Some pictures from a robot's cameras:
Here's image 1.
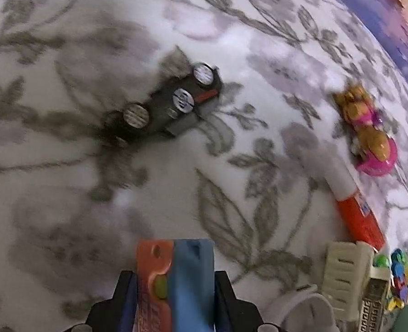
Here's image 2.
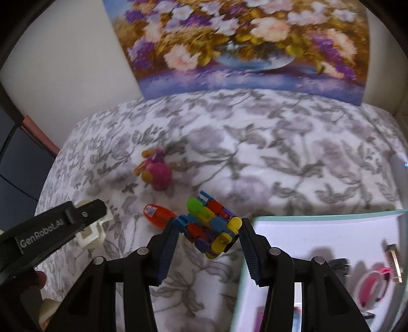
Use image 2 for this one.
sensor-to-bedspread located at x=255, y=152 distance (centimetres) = 22.1
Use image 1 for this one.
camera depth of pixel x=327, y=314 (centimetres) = 14.2
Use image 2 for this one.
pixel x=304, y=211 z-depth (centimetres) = 16.7
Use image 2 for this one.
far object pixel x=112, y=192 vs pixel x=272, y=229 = pixel x=112, y=192
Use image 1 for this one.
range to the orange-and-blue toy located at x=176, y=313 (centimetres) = 9.4
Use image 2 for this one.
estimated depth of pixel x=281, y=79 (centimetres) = 25.6
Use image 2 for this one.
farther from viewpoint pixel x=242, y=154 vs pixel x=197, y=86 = pixel x=197, y=86
